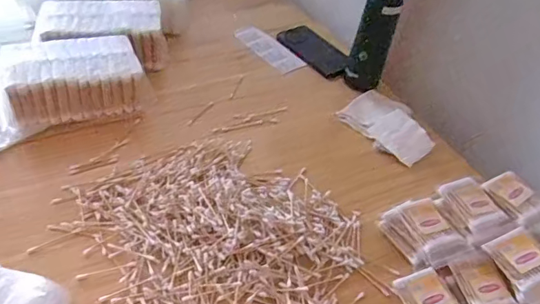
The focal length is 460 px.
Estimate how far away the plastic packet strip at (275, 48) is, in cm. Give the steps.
Edge pixels: (242, 29), (295, 70)
Real size ≈ 12.6 cm
Size in the image = sqrt((295 - 242)^2 + (70 - 29)^2) = 67 px
Depth = focal length * real size / size in the image = 460 * 12.6 / 67 = 86.5 cm
